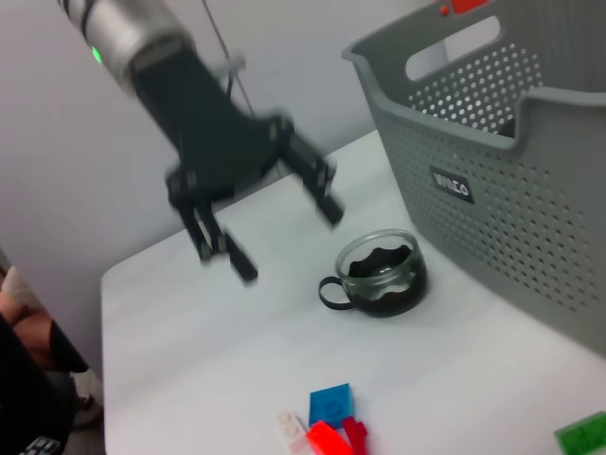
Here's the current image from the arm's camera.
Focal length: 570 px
What depth would a depth sensor at the camera report for the teacup at pixel (381, 275)? Measure in cm.
47.2 cm.

depth from camera for pixel (335, 52)
Measure in cm.
83.3 cm.

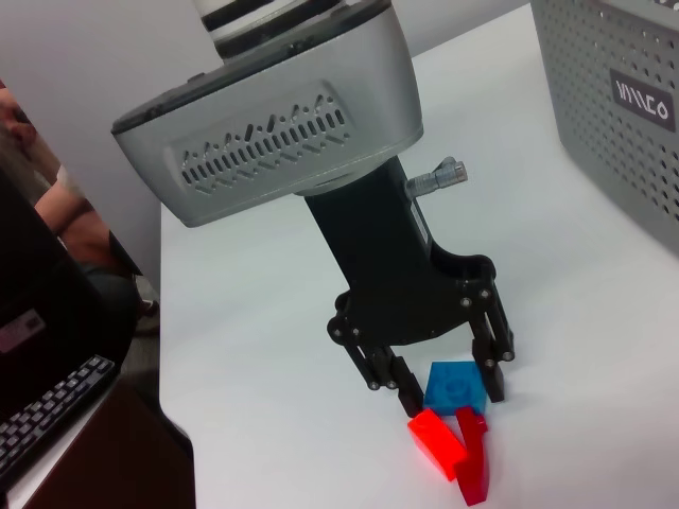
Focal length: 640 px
What depth would a depth sensor at the camera report for pixel (393, 286)? Measure in cm.
30.0 cm.

depth from camera for the keyboard at pixel (42, 419)
Measure in cm.
78.9 cm.

